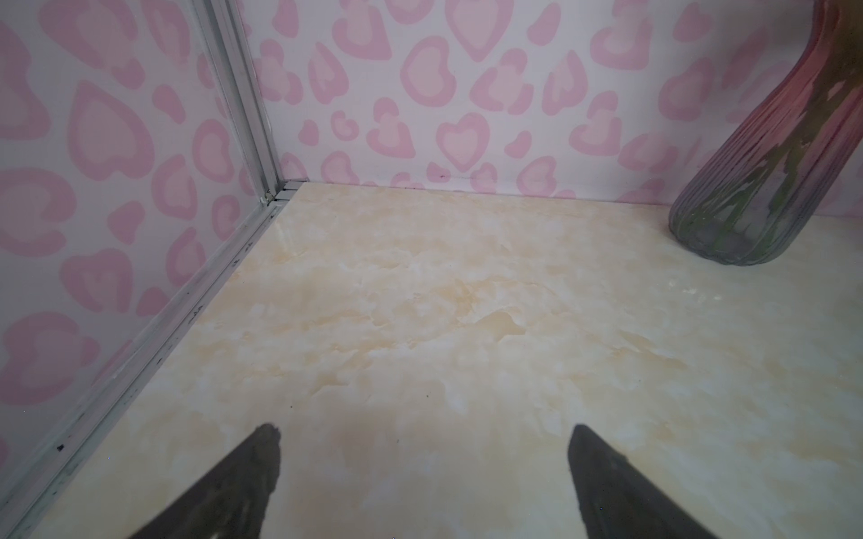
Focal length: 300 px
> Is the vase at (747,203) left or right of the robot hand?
Right.
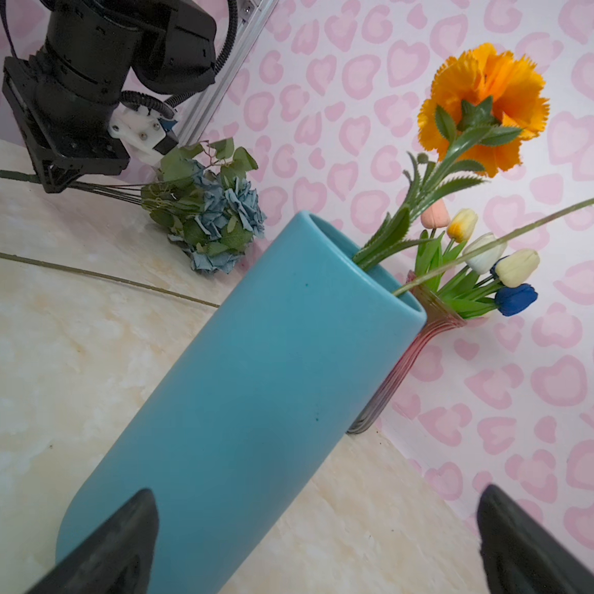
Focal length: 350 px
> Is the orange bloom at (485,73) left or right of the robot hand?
Right.
